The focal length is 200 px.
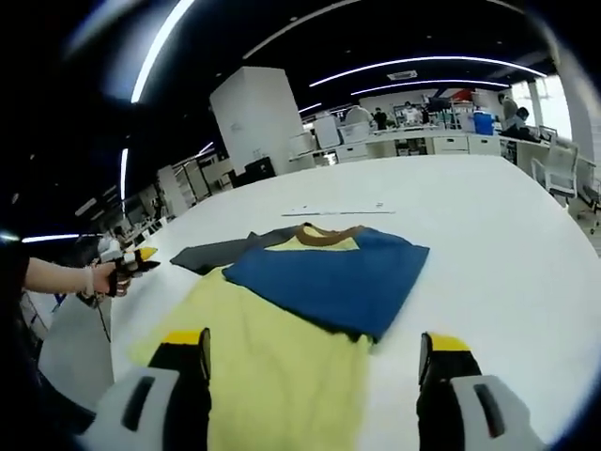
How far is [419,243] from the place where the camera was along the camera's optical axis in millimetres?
250

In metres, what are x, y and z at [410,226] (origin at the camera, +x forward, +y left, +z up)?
(0.293, -0.160, 0.021)

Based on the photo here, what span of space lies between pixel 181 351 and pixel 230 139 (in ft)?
11.347

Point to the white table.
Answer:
(488, 244)

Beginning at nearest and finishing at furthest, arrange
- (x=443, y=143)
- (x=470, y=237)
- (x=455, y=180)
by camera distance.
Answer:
(x=470, y=237)
(x=455, y=180)
(x=443, y=143)

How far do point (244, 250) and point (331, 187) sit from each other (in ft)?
1.190

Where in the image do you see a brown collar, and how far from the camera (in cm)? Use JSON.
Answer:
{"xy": [329, 233], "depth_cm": 34.5}

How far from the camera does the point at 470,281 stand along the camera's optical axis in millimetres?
163

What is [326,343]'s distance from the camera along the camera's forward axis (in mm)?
165

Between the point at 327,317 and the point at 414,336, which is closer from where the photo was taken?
the point at 414,336

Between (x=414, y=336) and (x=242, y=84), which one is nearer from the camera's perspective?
(x=414, y=336)

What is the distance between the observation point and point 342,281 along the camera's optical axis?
228 millimetres

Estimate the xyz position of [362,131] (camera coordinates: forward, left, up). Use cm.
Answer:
(202.1, -58.7, 127.4)

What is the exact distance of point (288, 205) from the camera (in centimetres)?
59.0

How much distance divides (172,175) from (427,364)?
6295 mm

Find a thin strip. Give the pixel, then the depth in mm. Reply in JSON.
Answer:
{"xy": [300, 215], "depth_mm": 480}

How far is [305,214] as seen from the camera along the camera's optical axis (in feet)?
1.563

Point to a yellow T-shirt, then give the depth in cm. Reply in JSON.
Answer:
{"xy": [272, 362], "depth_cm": 16.0}

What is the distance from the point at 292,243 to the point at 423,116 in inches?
229.42

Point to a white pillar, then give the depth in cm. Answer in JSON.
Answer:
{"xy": [255, 117], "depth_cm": 240.5}

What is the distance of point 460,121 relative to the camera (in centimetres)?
169.1

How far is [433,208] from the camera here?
322 mm
